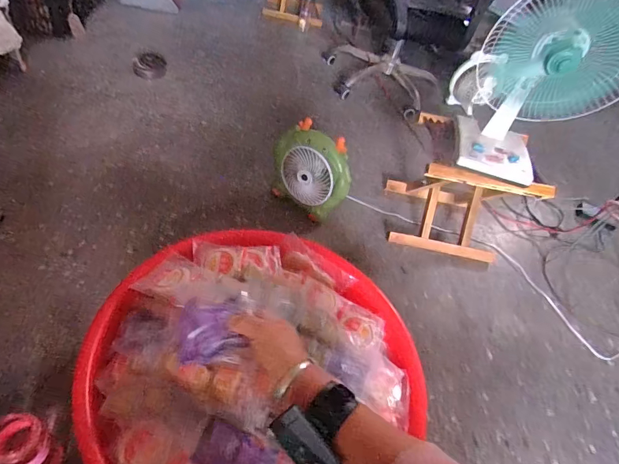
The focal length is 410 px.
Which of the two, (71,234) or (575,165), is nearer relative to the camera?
(71,234)

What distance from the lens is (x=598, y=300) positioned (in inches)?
48.10

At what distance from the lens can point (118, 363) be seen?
0.670 m

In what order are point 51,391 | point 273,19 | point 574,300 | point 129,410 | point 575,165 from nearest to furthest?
point 129,410 → point 51,391 → point 574,300 → point 575,165 → point 273,19

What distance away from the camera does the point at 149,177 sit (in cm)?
121.7

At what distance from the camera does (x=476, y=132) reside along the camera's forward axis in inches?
44.10

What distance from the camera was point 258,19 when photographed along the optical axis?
2.257m

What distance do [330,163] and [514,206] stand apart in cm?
74.4

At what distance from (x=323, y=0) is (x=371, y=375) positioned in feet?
6.816

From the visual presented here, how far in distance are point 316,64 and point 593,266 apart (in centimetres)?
135.8

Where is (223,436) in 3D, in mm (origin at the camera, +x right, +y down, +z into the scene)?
(-130, 307, 607)

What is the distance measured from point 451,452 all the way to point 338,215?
2.251 feet

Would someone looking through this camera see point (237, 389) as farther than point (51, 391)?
No

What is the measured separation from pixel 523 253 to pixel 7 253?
146.0 cm

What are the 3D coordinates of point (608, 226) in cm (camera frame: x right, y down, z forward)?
(93.7, -1.7, 137.6)

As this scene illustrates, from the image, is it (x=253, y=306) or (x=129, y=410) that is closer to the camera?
(x=253, y=306)

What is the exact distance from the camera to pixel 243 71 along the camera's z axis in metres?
1.754

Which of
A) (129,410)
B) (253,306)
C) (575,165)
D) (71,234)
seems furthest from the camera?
(575,165)

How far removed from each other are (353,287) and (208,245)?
0.327 m

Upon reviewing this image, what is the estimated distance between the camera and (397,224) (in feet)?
4.261

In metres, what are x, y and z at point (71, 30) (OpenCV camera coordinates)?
(-0.981, -0.831, 1.616)

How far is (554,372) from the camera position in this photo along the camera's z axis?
1.063 m

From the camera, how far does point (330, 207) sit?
1.201 meters
